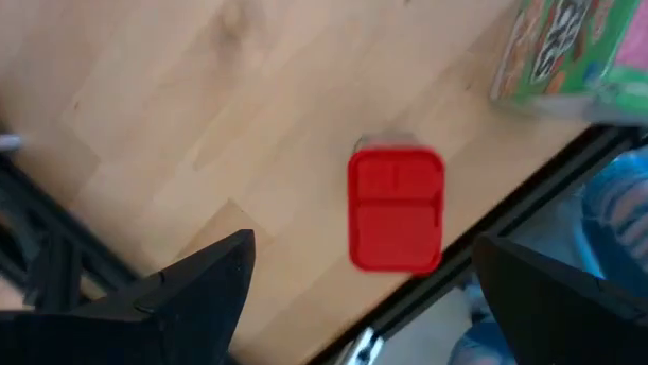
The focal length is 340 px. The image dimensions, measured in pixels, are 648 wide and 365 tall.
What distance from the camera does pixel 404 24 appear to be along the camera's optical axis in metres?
0.226

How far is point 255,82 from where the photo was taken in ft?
0.802

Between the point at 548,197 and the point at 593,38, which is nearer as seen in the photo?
the point at 593,38

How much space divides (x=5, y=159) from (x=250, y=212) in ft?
0.655

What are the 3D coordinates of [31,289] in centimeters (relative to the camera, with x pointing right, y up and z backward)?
(-19.3, -7.0, -22.8)

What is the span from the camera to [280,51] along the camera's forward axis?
0.238 metres

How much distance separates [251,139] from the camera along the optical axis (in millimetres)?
254

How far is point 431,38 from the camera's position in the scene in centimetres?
22.6

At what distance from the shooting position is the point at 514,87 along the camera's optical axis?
0.616 feet

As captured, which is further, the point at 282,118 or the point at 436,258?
the point at 282,118

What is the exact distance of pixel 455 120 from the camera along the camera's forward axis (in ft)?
0.774

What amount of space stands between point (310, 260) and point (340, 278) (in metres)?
0.028

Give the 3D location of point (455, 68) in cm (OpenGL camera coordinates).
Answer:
(8.8, 7.7, -22.9)

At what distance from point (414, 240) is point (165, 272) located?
0.126 metres

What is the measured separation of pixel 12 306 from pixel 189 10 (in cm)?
29.0

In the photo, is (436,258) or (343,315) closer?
(436,258)

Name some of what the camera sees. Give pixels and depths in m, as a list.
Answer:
- small red-lidded jar [396,209]: 0.170 m

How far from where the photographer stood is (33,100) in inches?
10.43
